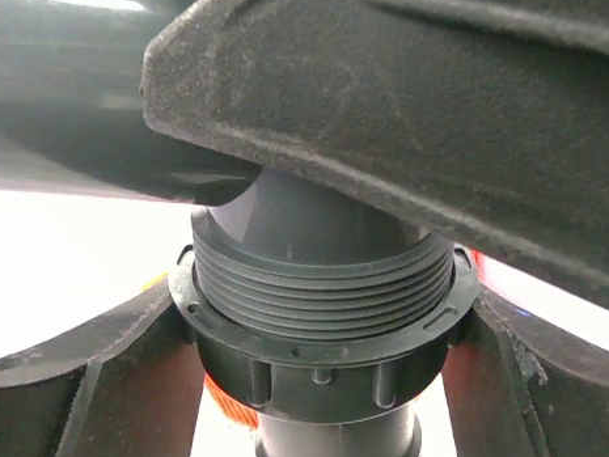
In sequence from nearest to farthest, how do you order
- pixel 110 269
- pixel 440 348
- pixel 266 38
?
pixel 266 38 → pixel 440 348 → pixel 110 269

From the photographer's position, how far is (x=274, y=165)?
6.6 cm

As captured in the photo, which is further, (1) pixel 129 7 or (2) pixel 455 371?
(2) pixel 455 371

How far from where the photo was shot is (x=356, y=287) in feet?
0.30

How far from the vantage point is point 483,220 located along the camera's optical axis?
55 mm

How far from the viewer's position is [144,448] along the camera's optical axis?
0.09 m

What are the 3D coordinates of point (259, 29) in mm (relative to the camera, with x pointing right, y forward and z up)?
(-5, 61, 24)

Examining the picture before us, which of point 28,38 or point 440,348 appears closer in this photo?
point 28,38

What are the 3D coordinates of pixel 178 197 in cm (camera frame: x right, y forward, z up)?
(-2.1, 8.7, 0.5)

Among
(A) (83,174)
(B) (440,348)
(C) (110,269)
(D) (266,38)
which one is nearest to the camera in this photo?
(D) (266,38)

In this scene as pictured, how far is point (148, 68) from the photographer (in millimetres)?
68

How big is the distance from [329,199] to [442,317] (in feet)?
0.12

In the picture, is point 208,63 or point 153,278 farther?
point 153,278

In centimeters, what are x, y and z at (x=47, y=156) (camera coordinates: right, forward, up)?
(-3.9, 7.9, 1.1)

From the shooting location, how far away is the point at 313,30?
0.192 ft

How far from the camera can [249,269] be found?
0.305 ft

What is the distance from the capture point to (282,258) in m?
0.09

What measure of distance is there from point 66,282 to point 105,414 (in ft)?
2.16

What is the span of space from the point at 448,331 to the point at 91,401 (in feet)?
0.21

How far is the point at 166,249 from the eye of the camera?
0.76 meters

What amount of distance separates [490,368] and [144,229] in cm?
70.7

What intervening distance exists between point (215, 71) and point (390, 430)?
0.292 ft

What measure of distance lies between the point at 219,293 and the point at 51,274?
2.097ft
